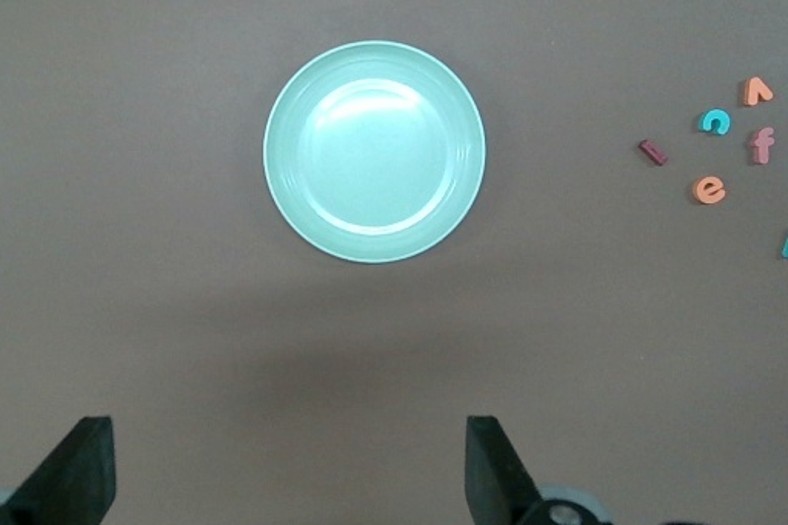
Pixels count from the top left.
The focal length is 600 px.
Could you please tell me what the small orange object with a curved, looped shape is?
A letter "e".
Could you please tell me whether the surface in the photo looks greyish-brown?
Yes, it does.
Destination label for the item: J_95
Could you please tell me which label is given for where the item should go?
The item should go to the place labelled J_95.
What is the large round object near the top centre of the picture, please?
It is a light turquoise plate.
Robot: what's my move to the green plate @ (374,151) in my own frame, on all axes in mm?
Right: 51 mm / up: 76 mm / forward: 393 mm.
